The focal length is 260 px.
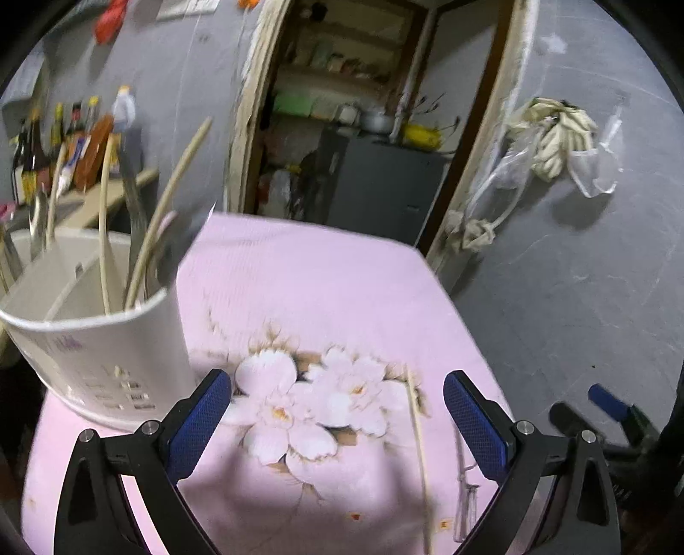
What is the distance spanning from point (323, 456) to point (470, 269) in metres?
0.912

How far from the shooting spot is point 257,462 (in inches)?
5.98

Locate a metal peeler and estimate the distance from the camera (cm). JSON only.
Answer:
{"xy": [464, 495], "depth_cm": 15.4}

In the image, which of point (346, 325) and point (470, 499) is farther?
point (346, 325)

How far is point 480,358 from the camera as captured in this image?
0.988 ft

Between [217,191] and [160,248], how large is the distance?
647 millimetres

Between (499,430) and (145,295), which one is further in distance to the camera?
(145,295)

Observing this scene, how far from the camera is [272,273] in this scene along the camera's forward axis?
0.313 meters

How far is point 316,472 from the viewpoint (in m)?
0.156

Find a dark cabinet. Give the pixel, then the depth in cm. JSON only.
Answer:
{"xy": [376, 188], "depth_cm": 106.1}

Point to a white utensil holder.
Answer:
[98, 342]

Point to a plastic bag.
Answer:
(582, 164)

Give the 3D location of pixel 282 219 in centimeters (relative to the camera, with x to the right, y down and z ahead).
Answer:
(-35.8, -50.3, 161.5)

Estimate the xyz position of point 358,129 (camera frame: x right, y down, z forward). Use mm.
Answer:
(112, -924, 1238)

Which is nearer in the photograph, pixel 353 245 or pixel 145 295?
pixel 145 295

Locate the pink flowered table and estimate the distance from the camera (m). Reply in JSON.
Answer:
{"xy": [299, 290], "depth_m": 0.303}

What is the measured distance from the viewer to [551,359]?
52.4 cm

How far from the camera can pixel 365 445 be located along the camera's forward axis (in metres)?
0.182

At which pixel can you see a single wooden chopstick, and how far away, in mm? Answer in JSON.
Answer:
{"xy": [417, 431], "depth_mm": 202}

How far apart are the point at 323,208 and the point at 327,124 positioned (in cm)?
89.6

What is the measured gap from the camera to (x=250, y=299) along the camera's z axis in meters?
0.269

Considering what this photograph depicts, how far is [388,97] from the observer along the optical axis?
146.1cm

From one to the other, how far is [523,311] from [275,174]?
148.9 cm
